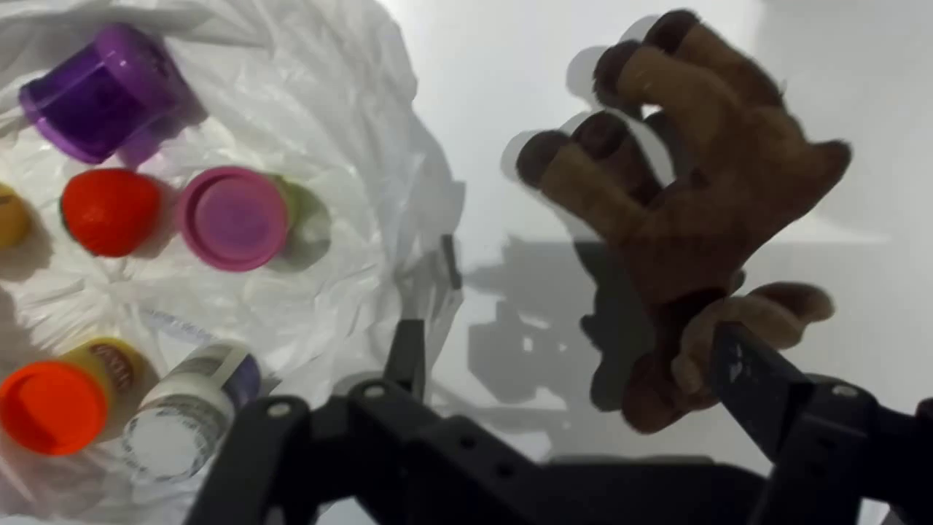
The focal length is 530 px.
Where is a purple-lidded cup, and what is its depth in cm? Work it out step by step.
Location: (114, 88)
Edge pixels: (45, 137), (164, 51)
Size in pixels = √((164 - 45)² + (137 - 51)²) = 147 px
Real size ≈ 6.8 cm
Distance = focal length × real size / size in pixels = 530 × 6.8 / 147 = 24.5 cm
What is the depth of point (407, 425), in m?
0.102
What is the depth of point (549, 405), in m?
0.354
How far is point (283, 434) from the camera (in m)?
0.099
